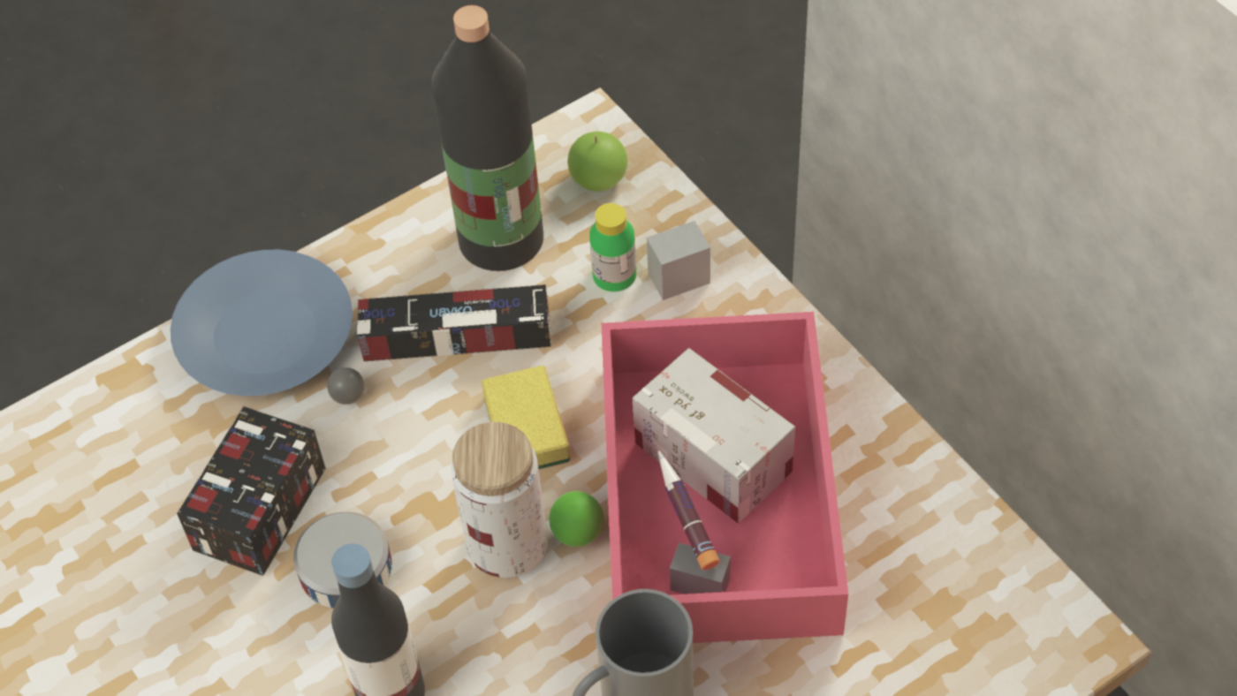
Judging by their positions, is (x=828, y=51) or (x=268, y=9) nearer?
(x=828, y=51)

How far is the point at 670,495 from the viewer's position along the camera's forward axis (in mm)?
1709

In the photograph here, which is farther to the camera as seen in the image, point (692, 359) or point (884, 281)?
point (884, 281)

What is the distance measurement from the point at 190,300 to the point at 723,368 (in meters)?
0.533

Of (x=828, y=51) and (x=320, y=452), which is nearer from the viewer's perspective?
(x=320, y=452)

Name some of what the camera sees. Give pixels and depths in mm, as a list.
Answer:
- bottle (372, 630): 1541 mm

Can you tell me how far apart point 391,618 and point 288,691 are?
0.190 meters

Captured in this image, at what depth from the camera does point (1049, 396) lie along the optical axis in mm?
2223

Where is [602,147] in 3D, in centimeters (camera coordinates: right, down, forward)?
(-1.7, -20.4, 196.6)

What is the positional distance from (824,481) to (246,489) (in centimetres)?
51.6

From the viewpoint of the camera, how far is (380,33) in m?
3.169

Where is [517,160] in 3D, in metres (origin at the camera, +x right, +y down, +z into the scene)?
(-0.096, -0.178, 1.831)

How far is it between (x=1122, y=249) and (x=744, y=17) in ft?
4.339

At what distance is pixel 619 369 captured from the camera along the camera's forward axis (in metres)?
1.862

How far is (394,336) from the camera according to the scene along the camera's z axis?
1860mm

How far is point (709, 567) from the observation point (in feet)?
5.533

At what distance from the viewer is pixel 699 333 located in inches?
71.62

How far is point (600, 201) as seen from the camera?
1.998 m
